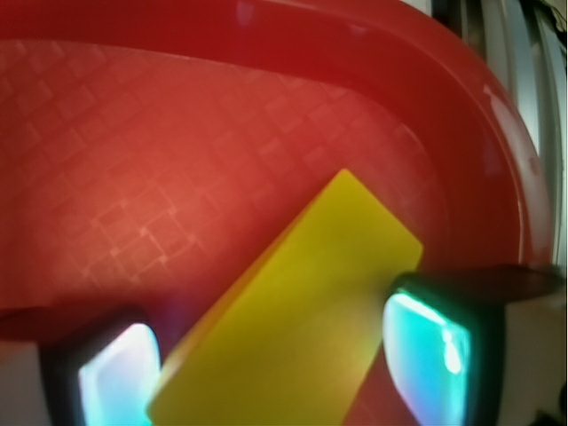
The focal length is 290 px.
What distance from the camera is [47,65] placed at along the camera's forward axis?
0.075m

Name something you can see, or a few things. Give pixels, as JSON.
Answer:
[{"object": "yellow wedge", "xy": [305, 294]}]

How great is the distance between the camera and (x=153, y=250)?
77 millimetres

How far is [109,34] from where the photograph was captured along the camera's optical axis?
0.245ft

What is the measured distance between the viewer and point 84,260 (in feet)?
0.246

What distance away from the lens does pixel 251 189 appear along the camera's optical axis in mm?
80

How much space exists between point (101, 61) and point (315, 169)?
0.066m

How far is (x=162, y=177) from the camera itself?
7.8 cm

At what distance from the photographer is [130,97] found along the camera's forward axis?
0.254ft

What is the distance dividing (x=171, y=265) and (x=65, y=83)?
0.190 feet

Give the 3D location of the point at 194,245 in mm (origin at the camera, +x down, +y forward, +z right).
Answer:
(7, 78, -20)

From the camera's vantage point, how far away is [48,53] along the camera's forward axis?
2.96 inches

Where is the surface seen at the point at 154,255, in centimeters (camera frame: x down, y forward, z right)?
(1.0, 7.7, -3.0)

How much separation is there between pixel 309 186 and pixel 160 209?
41 millimetres
